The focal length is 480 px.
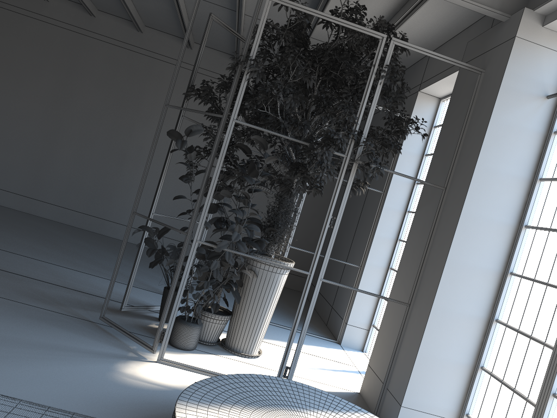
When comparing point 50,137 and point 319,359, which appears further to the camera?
point 50,137

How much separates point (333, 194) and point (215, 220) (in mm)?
1612

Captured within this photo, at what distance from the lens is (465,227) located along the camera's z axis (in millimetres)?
4119

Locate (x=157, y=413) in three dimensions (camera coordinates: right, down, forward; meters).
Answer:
(-0.85, 1.44, 3.40)

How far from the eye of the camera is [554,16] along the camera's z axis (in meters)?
3.98

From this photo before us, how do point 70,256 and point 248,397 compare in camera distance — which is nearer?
point 248,397

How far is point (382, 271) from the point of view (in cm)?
687

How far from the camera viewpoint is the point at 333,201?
4.38 meters

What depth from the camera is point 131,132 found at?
9856 mm

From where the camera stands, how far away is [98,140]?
9801 millimetres

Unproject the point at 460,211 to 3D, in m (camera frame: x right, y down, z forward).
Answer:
(1.56, 0.03, 4.12)

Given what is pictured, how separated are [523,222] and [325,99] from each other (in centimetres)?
215

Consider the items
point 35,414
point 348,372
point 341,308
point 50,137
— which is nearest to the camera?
point 35,414

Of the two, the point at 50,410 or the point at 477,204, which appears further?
the point at 477,204

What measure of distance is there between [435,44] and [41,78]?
756 centimetres

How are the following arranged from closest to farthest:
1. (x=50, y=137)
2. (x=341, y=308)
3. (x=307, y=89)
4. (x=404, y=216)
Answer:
(x=307, y=89)
(x=404, y=216)
(x=341, y=308)
(x=50, y=137)

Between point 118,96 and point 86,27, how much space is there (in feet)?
4.90

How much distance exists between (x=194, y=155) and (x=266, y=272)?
1.49 meters

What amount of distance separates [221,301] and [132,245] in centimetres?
333

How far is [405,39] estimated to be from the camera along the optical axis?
464cm

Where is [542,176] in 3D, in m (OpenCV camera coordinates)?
(2.25, -0.28, 4.11)

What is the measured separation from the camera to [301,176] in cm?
468

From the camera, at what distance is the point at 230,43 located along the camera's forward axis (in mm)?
9203
